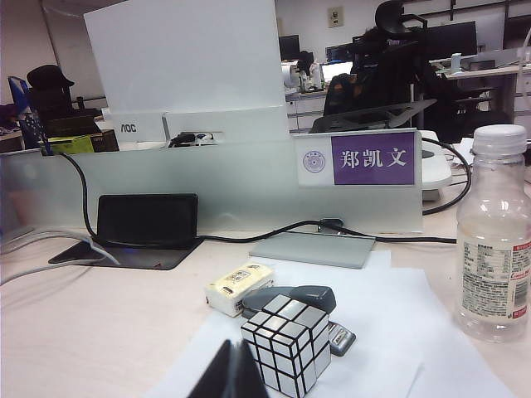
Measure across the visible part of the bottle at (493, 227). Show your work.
Actual span ≈ 20.6 cm
Edge pixels: (492, 342), (495, 125)
Span in the image = √((495 − 492)² + (342 − 125)²) = 217 px
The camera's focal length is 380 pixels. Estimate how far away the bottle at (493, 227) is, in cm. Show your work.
Depth = focal length × actual span / span in the image = 380 × 20.6 / 217 = 36.1 cm
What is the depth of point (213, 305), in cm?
47.6
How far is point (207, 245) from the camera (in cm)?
66.3
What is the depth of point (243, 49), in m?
0.723
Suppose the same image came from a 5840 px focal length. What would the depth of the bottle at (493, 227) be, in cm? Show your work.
Depth = focal length × actual span / span in the image = 5840 × 20.6 / 217 = 554.4 cm
